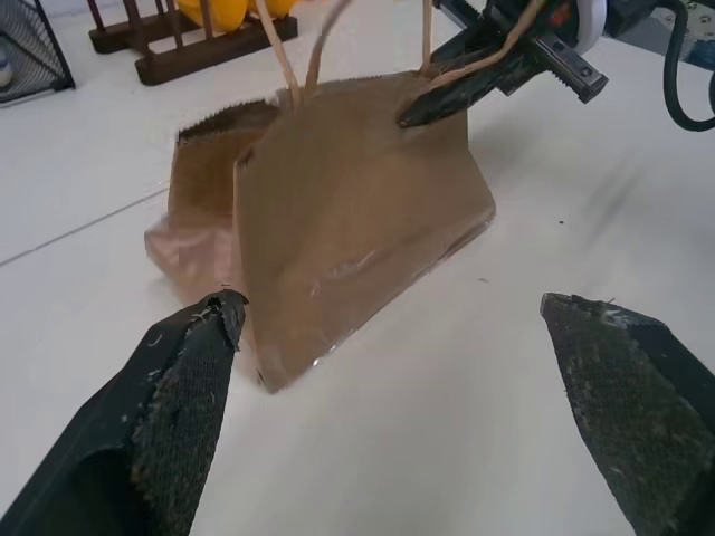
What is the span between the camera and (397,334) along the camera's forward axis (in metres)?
0.254

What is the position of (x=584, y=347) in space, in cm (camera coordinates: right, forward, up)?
(4.4, 8.5, -1.5)

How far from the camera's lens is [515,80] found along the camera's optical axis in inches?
9.84

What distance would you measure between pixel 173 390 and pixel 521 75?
25.2cm

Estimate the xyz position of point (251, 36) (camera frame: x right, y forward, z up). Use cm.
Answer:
(-11.4, 47.3, 25.6)

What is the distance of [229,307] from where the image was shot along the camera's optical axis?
9.6 cm

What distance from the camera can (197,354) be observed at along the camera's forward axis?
0.076 metres

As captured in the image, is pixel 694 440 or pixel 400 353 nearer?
pixel 694 440

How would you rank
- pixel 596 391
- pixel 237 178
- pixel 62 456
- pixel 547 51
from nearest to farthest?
pixel 62 456
pixel 596 391
pixel 237 178
pixel 547 51

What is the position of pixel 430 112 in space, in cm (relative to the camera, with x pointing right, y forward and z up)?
(4.0, 23.8, 8.7)

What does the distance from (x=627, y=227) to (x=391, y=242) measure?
0.617 ft

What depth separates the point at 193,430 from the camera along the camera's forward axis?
73 mm

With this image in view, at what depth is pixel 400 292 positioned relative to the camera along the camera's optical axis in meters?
0.272

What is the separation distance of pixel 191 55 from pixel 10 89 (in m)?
0.169

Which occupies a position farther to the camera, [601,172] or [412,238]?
[601,172]

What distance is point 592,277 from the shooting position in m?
0.290

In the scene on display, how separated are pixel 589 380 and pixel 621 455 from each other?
14 millimetres

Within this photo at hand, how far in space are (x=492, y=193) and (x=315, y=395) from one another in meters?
0.208

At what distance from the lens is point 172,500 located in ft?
0.214

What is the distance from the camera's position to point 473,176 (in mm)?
298

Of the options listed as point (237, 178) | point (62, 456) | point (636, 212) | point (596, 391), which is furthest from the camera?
point (636, 212)

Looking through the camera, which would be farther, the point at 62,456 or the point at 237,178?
the point at 237,178
